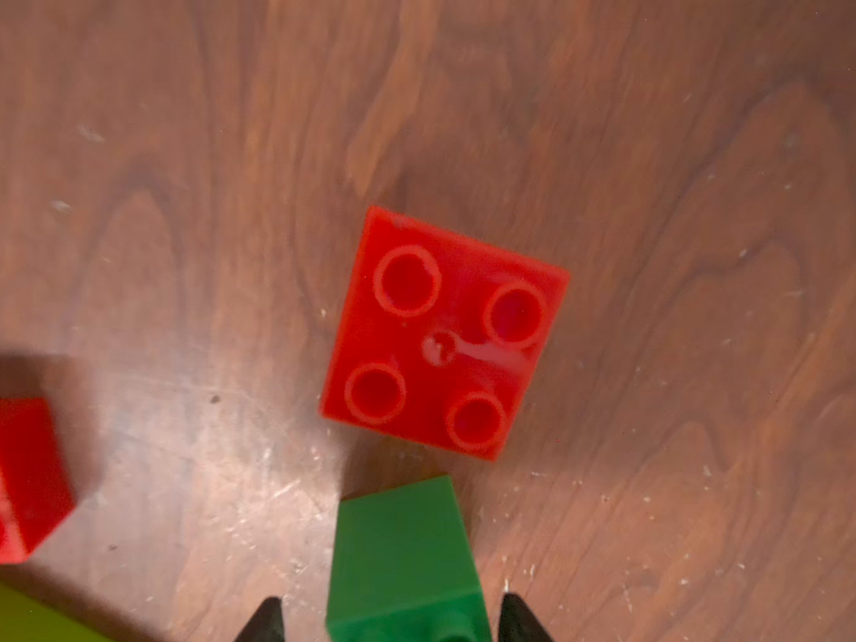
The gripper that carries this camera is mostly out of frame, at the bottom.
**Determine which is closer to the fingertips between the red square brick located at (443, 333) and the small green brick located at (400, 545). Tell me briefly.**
It would be the small green brick.

